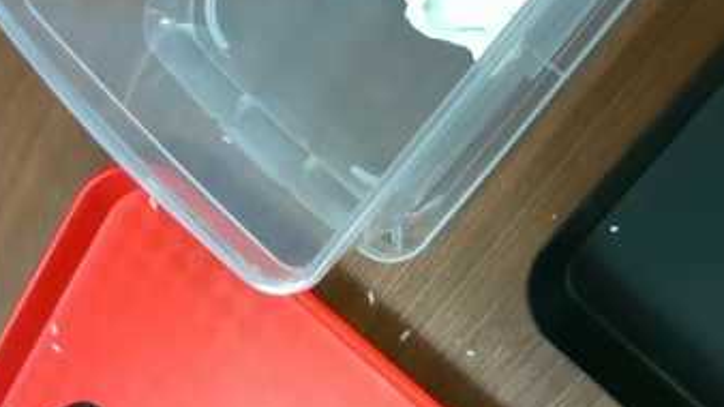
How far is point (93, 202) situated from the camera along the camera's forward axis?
0.380m

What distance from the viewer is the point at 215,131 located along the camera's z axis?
34.2 centimetres

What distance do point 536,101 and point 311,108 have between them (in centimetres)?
10.7

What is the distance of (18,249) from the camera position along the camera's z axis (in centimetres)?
42.6

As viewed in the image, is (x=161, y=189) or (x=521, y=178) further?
(x=521, y=178)

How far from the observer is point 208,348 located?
37.0cm

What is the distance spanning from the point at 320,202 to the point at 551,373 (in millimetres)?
130

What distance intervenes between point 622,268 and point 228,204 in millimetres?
159

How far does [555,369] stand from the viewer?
296 mm

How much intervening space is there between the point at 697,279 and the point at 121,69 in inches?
9.83

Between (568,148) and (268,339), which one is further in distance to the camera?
(268,339)

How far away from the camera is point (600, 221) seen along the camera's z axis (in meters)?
0.281

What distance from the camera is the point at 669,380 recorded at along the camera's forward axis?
0.275 m

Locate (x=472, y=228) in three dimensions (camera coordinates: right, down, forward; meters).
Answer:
(0.050, 0.011, 0.307)

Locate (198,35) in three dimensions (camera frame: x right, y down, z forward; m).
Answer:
(-0.080, -0.084, 0.353)

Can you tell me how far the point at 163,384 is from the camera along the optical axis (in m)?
0.385

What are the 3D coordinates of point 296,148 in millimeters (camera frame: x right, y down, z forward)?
(-30, -26, 336)

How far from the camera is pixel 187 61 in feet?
1.157

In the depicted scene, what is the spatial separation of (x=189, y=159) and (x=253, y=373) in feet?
0.453

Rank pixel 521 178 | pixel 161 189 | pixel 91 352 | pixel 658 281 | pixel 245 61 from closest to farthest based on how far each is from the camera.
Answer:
pixel 161 189, pixel 658 281, pixel 521 178, pixel 245 61, pixel 91 352

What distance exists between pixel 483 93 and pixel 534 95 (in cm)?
9.2

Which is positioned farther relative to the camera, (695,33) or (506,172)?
(506,172)

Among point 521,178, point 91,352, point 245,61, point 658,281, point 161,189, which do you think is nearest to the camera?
point 161,189
